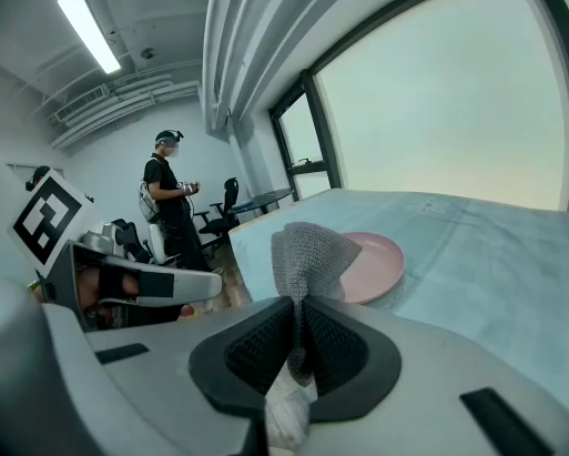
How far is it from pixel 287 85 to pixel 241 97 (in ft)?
2.384

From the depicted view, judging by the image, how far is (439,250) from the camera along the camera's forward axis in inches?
11.85

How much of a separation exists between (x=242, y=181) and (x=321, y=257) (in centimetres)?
307.4

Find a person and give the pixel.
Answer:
(173, 203)

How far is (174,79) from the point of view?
1.861m

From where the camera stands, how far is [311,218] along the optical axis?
751 millimetres

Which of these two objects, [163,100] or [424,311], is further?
[163,100]

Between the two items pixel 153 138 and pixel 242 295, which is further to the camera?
pixel 153 138

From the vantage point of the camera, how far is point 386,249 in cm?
36.3

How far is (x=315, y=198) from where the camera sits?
3.448 ft

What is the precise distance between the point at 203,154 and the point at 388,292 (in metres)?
3.190

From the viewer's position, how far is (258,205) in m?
1.615

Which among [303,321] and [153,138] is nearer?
[303,321]

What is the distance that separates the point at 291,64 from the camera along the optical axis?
99.2 centimetres

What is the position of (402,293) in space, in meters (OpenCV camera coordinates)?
(0.214, 0.125, 0.260)

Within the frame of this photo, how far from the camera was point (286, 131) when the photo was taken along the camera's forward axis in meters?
1.981

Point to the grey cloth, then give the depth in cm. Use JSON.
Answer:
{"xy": [307, 252], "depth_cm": 11.4}

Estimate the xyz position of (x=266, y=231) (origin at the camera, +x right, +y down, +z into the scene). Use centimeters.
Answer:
(-8.1, 1.6, 76.5)

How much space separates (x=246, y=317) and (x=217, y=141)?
3287mm
